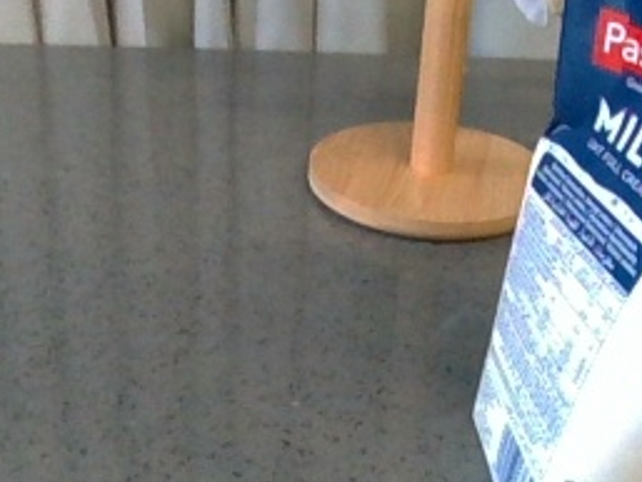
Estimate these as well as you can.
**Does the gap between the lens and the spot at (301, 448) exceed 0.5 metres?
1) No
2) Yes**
1

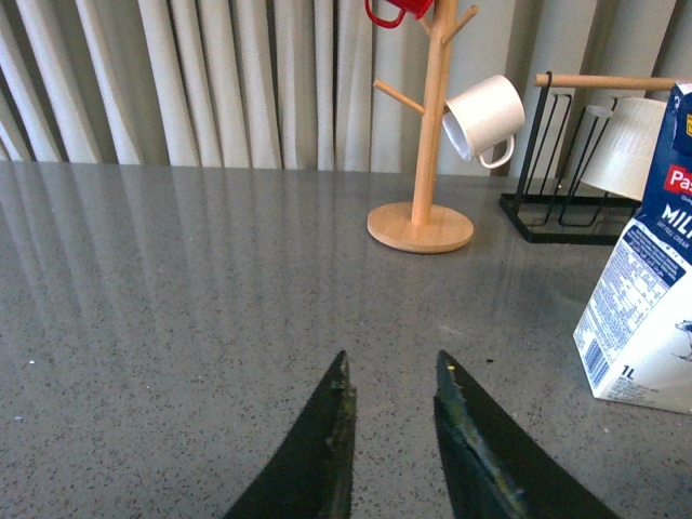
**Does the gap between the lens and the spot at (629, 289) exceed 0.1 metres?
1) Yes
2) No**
1

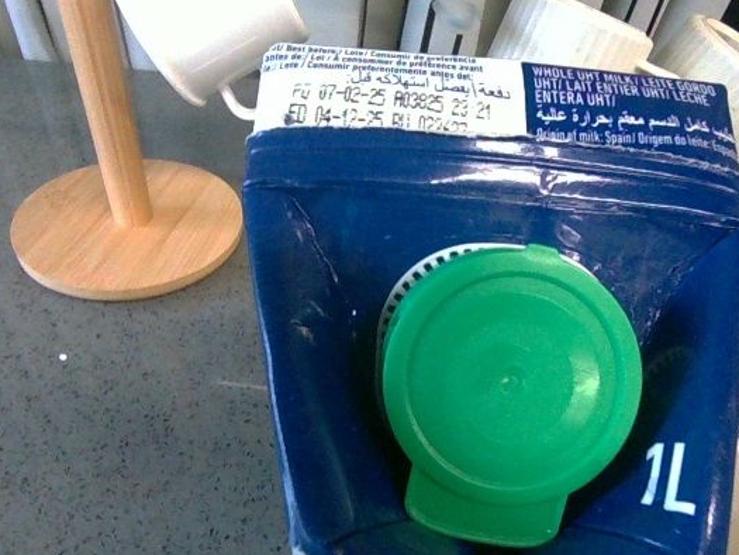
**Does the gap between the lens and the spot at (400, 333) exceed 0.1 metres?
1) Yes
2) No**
2

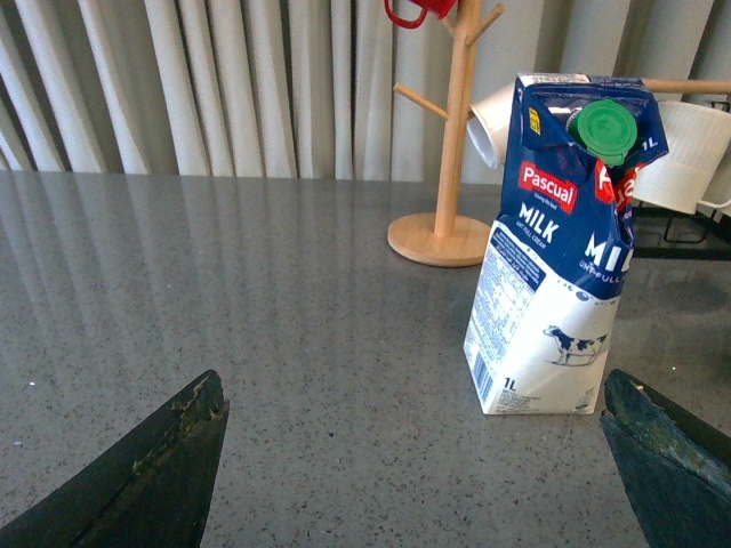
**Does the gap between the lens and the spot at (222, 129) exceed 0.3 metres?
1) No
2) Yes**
2

